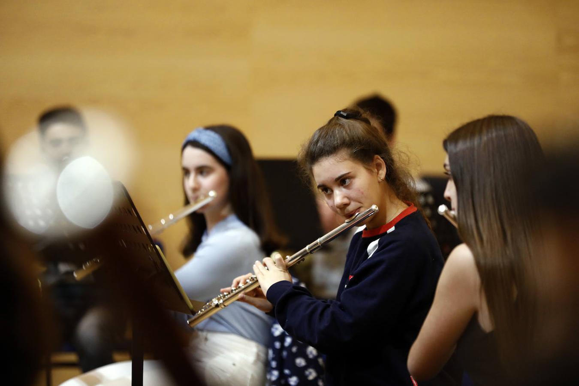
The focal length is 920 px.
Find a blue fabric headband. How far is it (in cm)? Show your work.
Location: (210, 143)
Endpoints: (191, 131), (230, 155)
Span in the image = √((230 - 191)² + (155 - 131)²) = 46 px
True span ≈ 14.1 cm
Depth = focal length × true span / span in the image = 920 × 14.1 / 46 = 282.0 cm
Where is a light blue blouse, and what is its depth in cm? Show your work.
Location: (220, 273)
Endpoints: (215, 224), (237, 334)
Span in the image = √((237 - 215)² + (334 - 224)²) = 112 px
True span ≈ 32.1 cm
Depth = focal length × true span / span in the image = 920 × 32.1 / 112 = 263.7 cm
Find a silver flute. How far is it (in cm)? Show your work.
Location: (289, 262)
Endpoints: (188, 323), (376, 206)
Span in the image = √((376 - 188)² + (323 - 206)²) = 221 px
True span ≈ 53.2 cm
Depth = focal length × true span / span in the image = 920 × 53.2 / 221 = 221.5 cm
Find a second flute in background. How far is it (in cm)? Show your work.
Location: (180, 213)
Endpoints: (149, 232), (215, 194)
Span in the image = √((215 - 149)² + (232 - 194)²) = 76 px
True span ≈ 24.0 cm
Depth = focal length × true span / span in the image = 920 × 24.0 / 76 = 290.5 cm
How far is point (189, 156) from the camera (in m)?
2.85
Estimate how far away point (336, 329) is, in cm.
201.7
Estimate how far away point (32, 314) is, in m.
1.45
